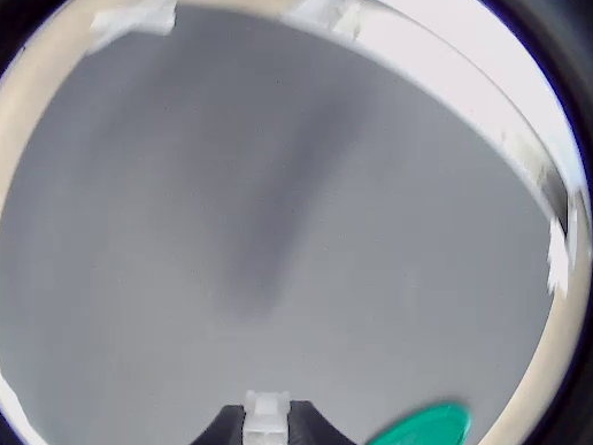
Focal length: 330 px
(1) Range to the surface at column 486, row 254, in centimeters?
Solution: 13.2 cm
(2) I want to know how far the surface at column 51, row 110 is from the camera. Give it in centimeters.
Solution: 11.9 cm
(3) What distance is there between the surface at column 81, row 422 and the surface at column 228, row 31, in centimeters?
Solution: 24.1 cm
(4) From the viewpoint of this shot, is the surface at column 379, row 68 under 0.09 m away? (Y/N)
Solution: N
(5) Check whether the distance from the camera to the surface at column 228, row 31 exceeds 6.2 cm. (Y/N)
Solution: Y
